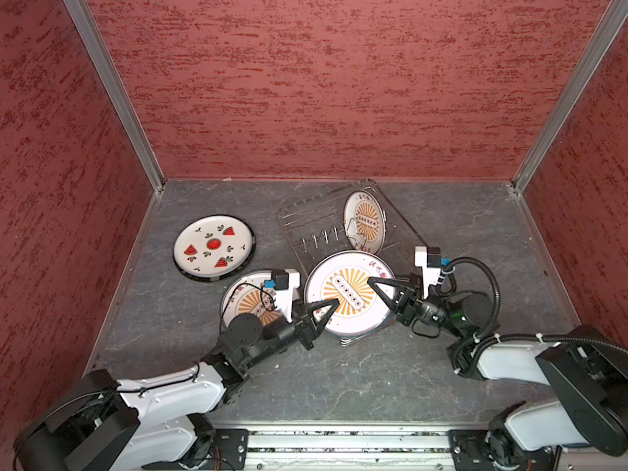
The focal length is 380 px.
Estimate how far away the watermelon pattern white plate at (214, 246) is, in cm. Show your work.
Opposite edges: (174, 257), (255, 234)
Physical span ~ 22.2 cm
Span in pixels = sqrt((255 - 174)**2 + (257 - 234)**2) = 84 px
Depth = focal length * physical span / span in pixels = 380 * 22.2 / 84 = 100.4 cm
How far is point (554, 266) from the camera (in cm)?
111.1
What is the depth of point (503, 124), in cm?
112.1
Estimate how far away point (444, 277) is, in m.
0.709
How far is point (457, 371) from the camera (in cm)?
67.3
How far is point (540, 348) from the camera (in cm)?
52.1
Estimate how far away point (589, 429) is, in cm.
46.5
